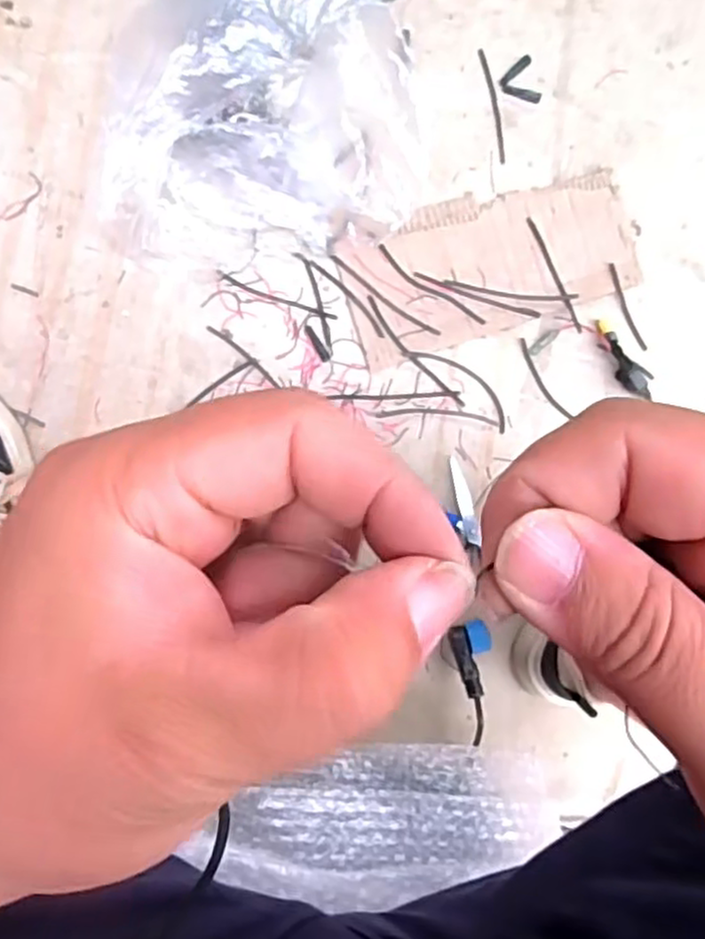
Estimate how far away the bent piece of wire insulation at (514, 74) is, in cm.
70.6
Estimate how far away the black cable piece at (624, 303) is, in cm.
72.1
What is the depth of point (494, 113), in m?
0.705
